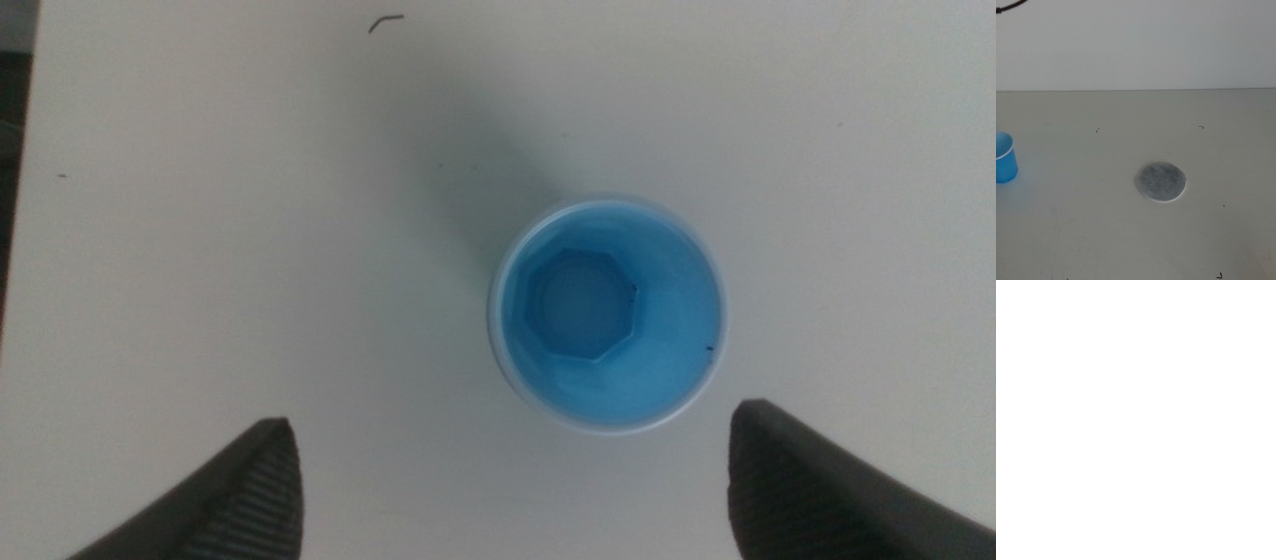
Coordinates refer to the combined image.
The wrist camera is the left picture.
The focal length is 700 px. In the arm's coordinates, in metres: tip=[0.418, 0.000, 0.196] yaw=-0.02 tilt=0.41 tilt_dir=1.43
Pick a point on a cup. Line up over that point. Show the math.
Cup: pixel (607, 311)
Going straight down, the gripper lands at: (490, 376)
Gap right in the picture ≈ 0.049 m
Gap up in the picture ≈ 0.025 m
Picture right, in the arm's axes = (cos(yaw), sin(yaw)) = (cos(-0.02), sin(-0.02)) = (1.000, -0.020)
Picture up, in the arm's axes = (-sin(yaw), cos(yaw)) = (0.020, 1.000)
Move = gap right × picture right + gap up × picture up = 0.049 × (1.000, -0.020) + 0.025 × (0.020, 1.000) = (0.050, 0.024) m
Target = tip + move = (0.418, 0.000) + (0.050, 0.024) = (0.468, 0.024) m
Distance to move = √(0.050² + 0.024²) = 0.055 m
Lined up before moving (within 0.02 m)? 0.055 ≥ 0.02, so no
